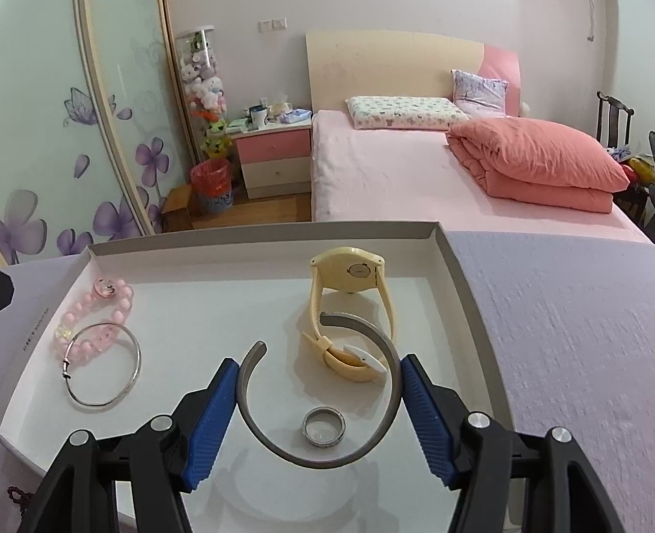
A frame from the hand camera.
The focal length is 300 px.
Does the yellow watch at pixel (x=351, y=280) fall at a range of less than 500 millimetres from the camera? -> Yes
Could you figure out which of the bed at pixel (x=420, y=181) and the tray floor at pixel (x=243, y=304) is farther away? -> The bed, it's more distant.
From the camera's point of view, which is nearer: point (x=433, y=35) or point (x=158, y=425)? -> Point (x=158, y=425) is closest.
